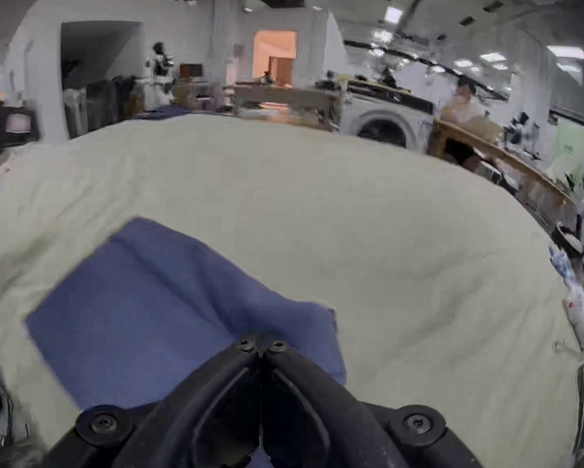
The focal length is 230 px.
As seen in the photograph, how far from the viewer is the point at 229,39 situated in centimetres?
427.6

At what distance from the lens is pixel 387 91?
1133mm

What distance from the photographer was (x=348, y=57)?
19.405 ft

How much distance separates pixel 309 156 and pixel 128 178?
42.2 cm

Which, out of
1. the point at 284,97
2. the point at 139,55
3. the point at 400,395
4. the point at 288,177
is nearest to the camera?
the point at 400,395

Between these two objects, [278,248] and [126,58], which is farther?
[126,58]

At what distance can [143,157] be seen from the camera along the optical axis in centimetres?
44.1

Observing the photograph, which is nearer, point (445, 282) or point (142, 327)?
point (142, 327)

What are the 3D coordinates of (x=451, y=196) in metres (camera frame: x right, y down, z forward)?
(0.414, -0.093, 0.496)

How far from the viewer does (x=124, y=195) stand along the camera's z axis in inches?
11.65

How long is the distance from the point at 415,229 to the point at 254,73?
6.90 metres

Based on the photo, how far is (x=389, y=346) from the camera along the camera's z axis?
16.7cm

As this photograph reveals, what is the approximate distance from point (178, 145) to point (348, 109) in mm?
1128

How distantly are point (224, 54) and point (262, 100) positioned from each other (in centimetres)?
496.8

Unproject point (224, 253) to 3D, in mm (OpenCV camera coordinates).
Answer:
(-70, 21, 230)

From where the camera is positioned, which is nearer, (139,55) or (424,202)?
(424,202)

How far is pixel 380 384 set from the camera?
0.454 ft

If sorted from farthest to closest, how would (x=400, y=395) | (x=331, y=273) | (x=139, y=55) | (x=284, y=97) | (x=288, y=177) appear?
1. (x=139, y=55)
2. (x=284, y=97)
3. (x=288, y=177)
4. (x=331, y=273)
5. (x=400, y=395)

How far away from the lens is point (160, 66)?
99.93 inches

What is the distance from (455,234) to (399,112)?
117.8cm

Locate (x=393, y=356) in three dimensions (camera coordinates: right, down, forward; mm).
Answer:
(86, 99, 159)

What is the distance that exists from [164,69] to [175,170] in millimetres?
3824

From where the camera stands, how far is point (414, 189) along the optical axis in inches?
18.79
